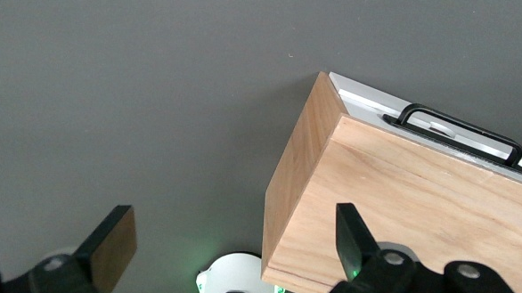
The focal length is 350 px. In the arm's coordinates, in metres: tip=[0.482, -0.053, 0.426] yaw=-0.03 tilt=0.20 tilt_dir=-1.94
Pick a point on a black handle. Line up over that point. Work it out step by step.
Black handle: pixel (516, 155)
Where the gripper would land: (269, 61)
Gap right in the picture ≈ 0.319 m
Gap up in the picture ≈ -0.092 m
Picture right, in the arm's axes = (cos(yaw), sin(yaw)) = (cos(-0.03), sin(-0.03)) = (1.000, -0.030)
Picture up, in the arm's axes = (-sin(yaw), cos(yaw)) = (0.030, 1.000)
Move = gap right × picture right + gap up × picture up = 0.319 × (1.000, -0.030) + (-0.092) × (0.030, 1.000) = (0.316, -0.102) m
Target = tip + move = (0.482, -0.053) + (0.316, -0.102) = (0.798, -0.155) m
Length of the move = √(0.316² + (-0.102)²) = 0.332 m
Lined up already (within 0.02 m)? 0.332 ≥ 0.02, so no
